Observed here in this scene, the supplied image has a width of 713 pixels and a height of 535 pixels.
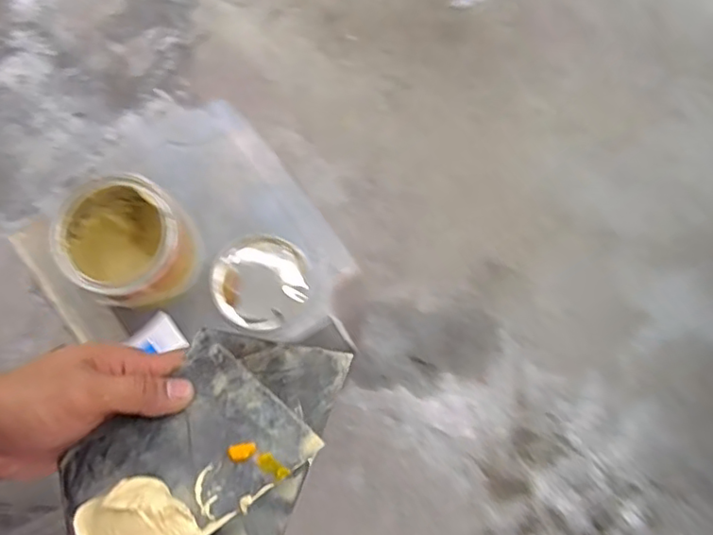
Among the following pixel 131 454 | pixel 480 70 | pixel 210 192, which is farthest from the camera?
pixel 480 70

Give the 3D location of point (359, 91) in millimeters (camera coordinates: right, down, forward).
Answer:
(4, -436, 1525)

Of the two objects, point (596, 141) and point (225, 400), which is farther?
point (596, 141)

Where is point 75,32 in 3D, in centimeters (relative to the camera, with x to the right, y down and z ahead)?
(-69.2, -57.4, 147.1)

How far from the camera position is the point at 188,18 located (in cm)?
153.7

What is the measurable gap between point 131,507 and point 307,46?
1446mm

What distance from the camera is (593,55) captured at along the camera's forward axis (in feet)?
5.432

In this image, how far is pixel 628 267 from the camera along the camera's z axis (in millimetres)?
1575

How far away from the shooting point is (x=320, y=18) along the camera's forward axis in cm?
159.0

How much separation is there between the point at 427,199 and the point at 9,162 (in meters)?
0.983

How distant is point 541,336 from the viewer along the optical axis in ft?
4.623

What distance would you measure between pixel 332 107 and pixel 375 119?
0.112m

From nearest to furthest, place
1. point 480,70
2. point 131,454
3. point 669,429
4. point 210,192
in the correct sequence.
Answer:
1. point 131,454
2. point 210,192
3. point 669,429
4. point 480,70

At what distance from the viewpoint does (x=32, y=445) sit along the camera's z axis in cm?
30.1

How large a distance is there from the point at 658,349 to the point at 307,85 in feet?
3.458

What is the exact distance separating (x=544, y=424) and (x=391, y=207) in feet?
1.975

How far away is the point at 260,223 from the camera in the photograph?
0.981 meters

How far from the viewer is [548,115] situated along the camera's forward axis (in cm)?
162.7

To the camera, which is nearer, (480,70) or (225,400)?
(225,400)

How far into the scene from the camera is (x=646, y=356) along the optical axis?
1.443m

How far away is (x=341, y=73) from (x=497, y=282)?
0.650 metres

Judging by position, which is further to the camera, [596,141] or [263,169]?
[596,141]

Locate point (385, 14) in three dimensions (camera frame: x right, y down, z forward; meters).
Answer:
(0.072, -0.648, 1.590)
